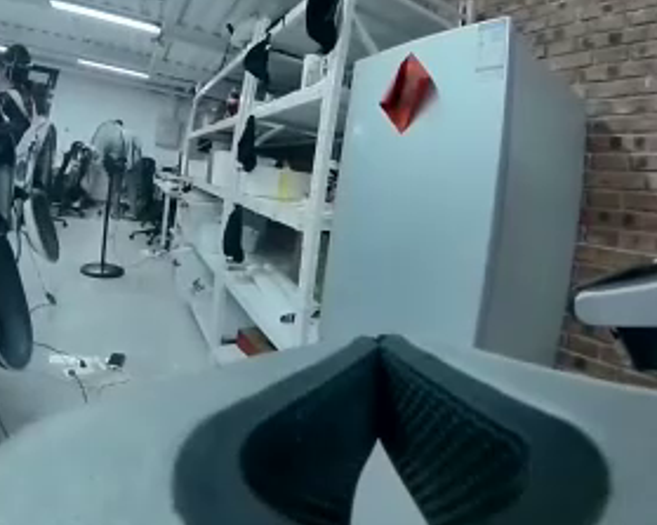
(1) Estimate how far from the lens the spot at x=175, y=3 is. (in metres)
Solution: Maybe 3.146 m.
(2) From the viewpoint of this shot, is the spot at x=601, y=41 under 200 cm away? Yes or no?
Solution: Yes.
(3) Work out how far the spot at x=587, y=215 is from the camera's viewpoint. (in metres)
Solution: I'd say 0.939 m.
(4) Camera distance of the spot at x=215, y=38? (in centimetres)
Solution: That's 397.6 cm.
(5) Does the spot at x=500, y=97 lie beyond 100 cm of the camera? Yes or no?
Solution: No.
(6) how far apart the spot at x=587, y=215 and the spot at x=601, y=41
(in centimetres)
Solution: Best guess: 59.3 cm.
